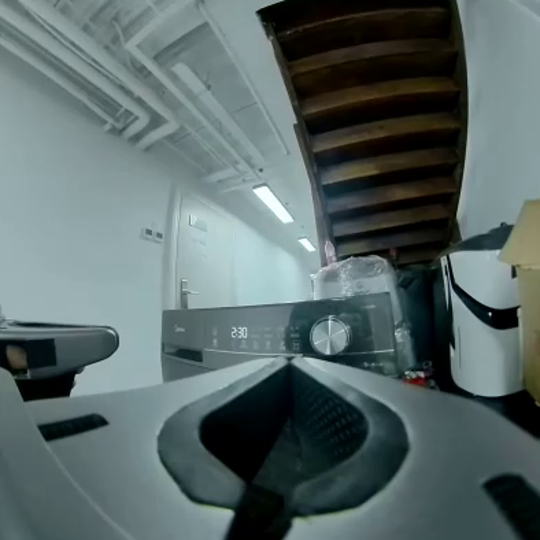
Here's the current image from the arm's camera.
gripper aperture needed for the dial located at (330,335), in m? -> 0.060
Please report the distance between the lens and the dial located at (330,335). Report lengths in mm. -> 310
